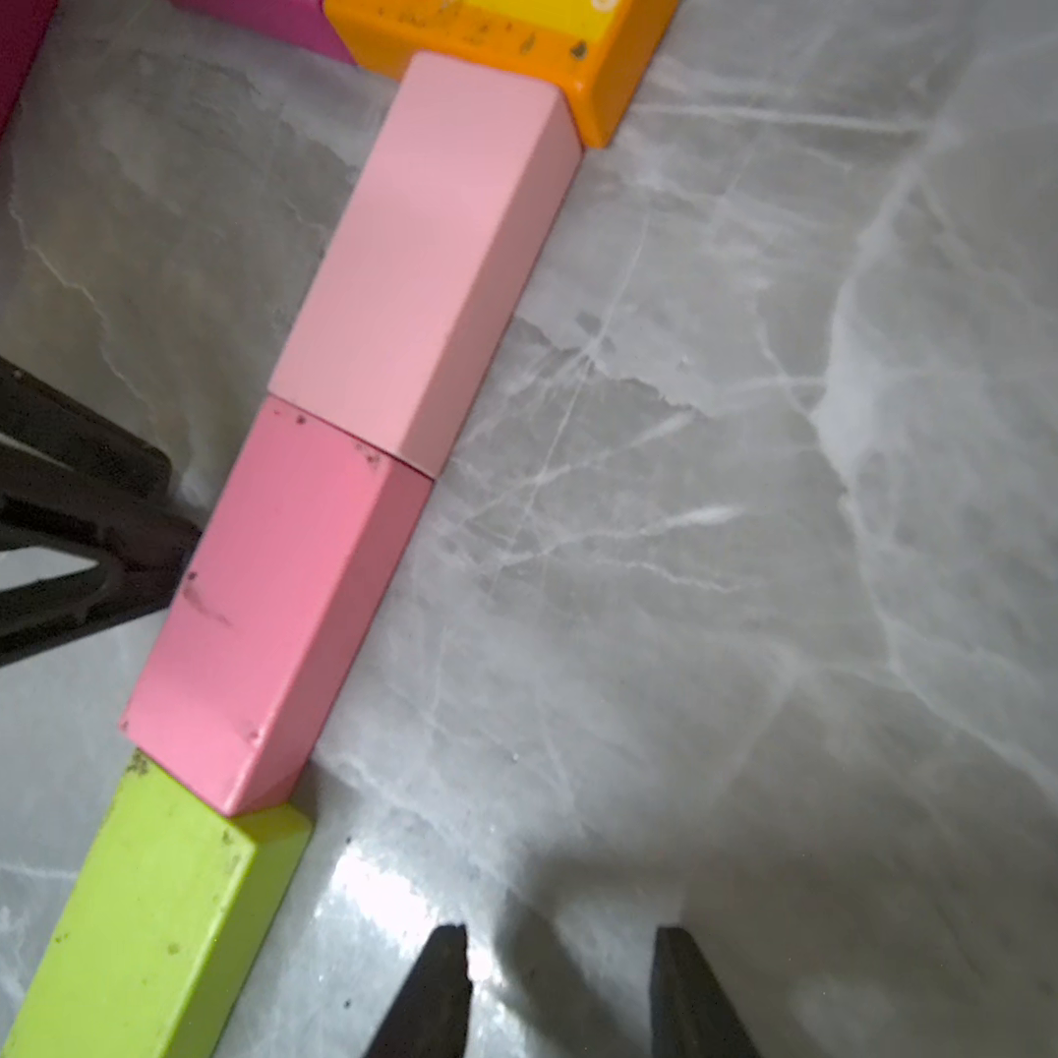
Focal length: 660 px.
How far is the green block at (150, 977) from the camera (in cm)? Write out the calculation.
Actual span: about 3.2 cm
Edge pixels: (53, 934), (230, 1013)
Span in the image = sqrt((230 - 53)^2 + (1013 - 934)^2) = 194 px
Depth = focal length * actual span / span in the image = 660 * 3.2 / 194 = 10.9 cm
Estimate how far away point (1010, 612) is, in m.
0.09
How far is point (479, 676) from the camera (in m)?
0.11
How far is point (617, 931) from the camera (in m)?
0.10
